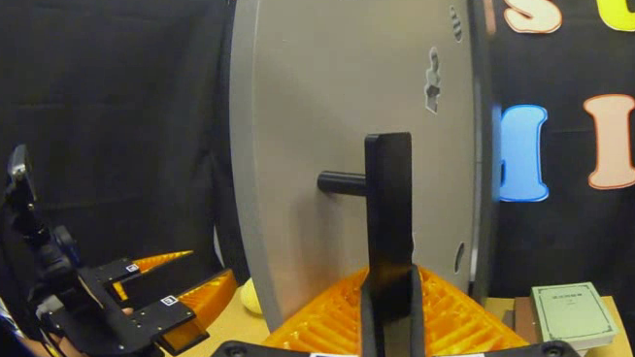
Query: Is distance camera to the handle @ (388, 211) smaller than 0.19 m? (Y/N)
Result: Y
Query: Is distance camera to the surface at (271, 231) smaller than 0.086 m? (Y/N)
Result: N
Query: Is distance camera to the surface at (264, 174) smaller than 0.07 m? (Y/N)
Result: N
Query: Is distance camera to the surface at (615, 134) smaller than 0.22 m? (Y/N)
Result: N
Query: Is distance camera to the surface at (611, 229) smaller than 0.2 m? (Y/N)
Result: N
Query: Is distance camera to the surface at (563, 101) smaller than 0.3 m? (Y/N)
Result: N
